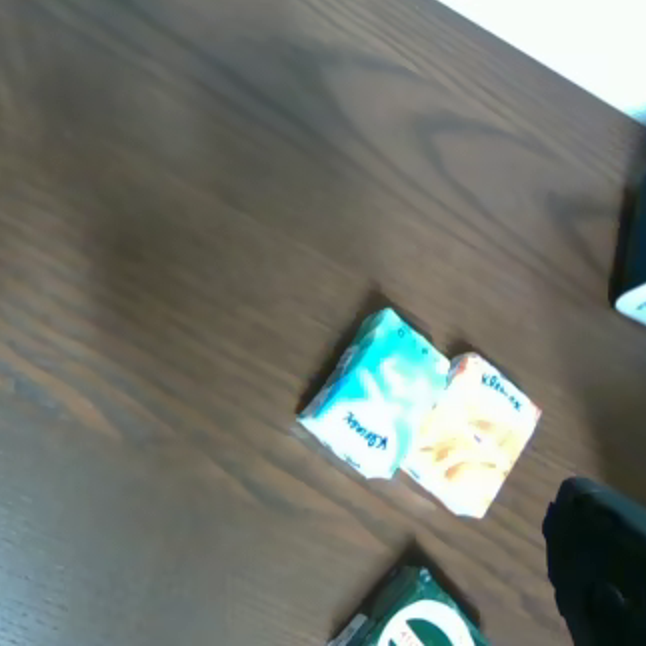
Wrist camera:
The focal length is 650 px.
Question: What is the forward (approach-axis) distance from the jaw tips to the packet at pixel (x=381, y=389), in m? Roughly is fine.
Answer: Approximately 0.20m

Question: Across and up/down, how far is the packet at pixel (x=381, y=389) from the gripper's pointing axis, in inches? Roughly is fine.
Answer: Right by 3in, then down by 5in

